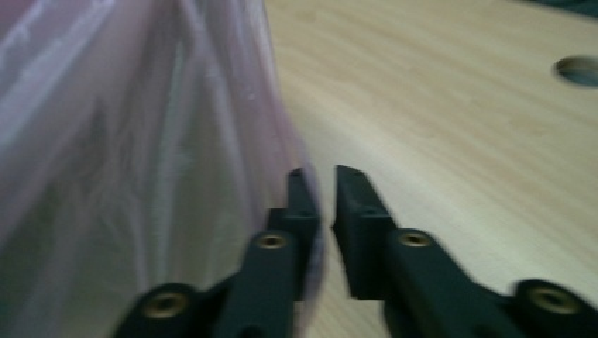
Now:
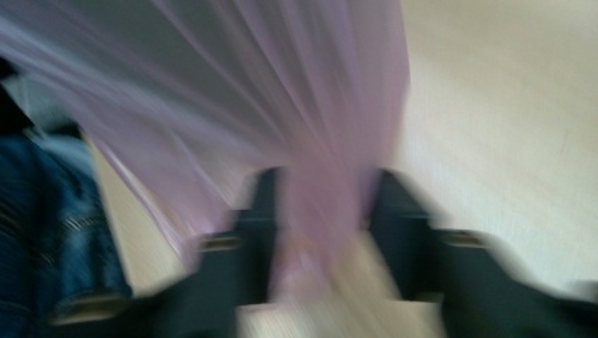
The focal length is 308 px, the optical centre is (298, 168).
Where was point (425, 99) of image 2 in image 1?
[331, 299]
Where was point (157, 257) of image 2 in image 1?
out of view
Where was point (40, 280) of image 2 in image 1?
out of view
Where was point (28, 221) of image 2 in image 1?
out of view
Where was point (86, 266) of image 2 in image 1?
out of view
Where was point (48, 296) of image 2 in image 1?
out of view
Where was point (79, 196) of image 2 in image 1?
out of view
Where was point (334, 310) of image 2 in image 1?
out of view
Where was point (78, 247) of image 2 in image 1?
out of view
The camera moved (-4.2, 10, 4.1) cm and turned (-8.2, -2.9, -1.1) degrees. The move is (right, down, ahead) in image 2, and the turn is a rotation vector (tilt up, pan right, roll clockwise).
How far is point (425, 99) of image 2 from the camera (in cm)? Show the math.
Match in image 1: (331, 299)
Lens distortion: small
With the camera's turn undone = (331, 299) rotated by (8.2, 2.9, 1.1) degrees = (343, 251)
Parallax in y = 251 - 99 = 152 px
Pixels from centre = 251 - 168 = 83 px
Depth = (focal length * move down - pixels from centre * move ahead) / parallax = (308 * 10 - 83 * 4.1) / 152 = (3080 - 340.3) / 152 = 2739.7 / 152 = 18.0 cm
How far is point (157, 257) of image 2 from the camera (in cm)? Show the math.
Match in image 1: out of view, so can't triangulate
Estimated depth ~ 16.5 cm
